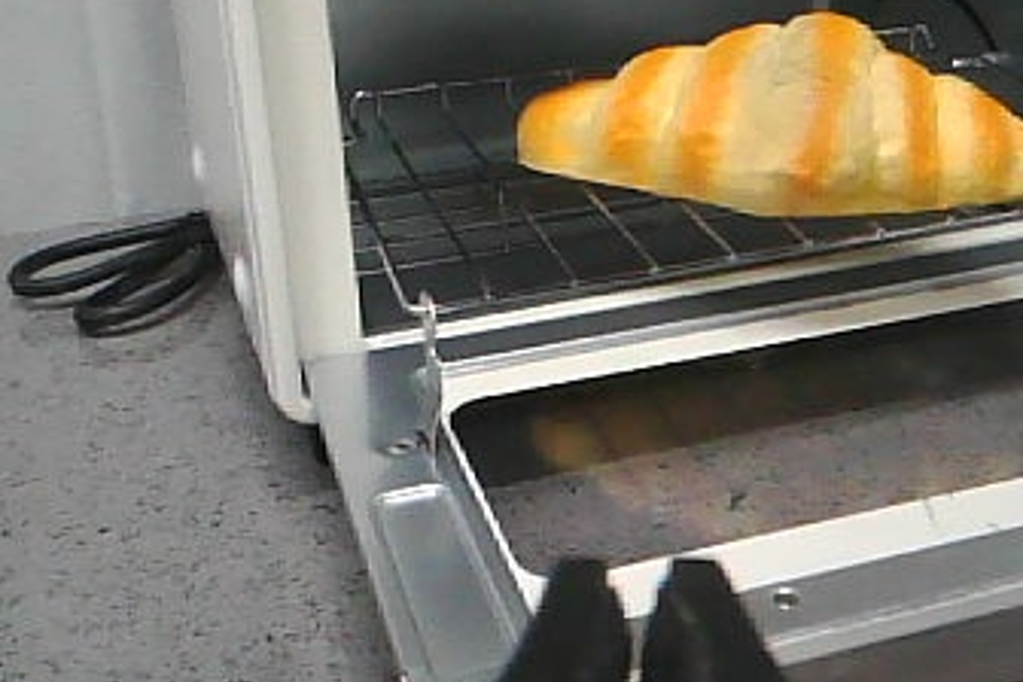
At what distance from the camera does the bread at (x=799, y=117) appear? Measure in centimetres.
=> 40.8 cm
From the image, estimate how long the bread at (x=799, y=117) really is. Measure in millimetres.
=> 143 mm
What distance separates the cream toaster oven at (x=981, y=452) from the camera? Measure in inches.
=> 17.3 in
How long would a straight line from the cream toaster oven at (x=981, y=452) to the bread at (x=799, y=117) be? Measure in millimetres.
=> 117 mm
